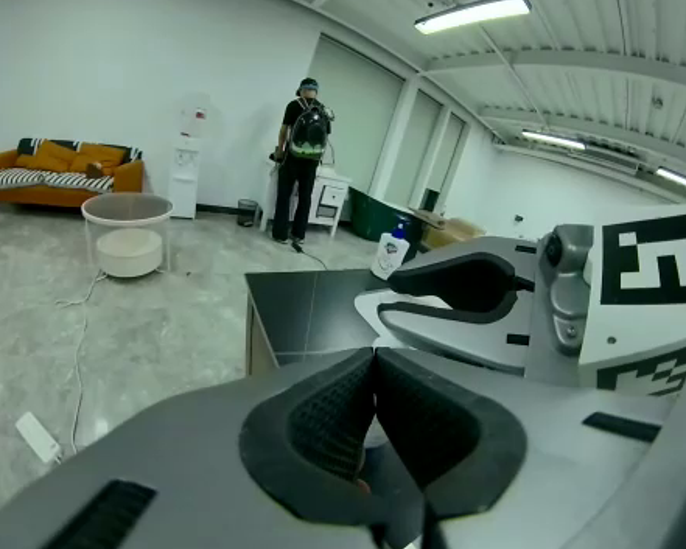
Calculate the distance from the spot at (255, 198) to the spot at (470, 157). (in centimetres) No need to be exact.
441 centimeters
How far are the spot at (280, 244) and the spot at (201, 263) from each other in centimetres? No need to be exact.
92 centimeters
From the camera's point of view, which is nearer: the spot at (201, 263) or the spot at (487, 87)?
the spot at (201, 263)
depth check: the spot at (470, 157) vs the spot at (280, 244), which is farther
the spot at (470, 157)
Estimate the camera's range to the spot at (255, 198). (in centimetres) No need to be exact.
297 centimeters
What's the camera depth reading for the spot at (493, 45) in centimetres? No need to be exact.
147 centimeters
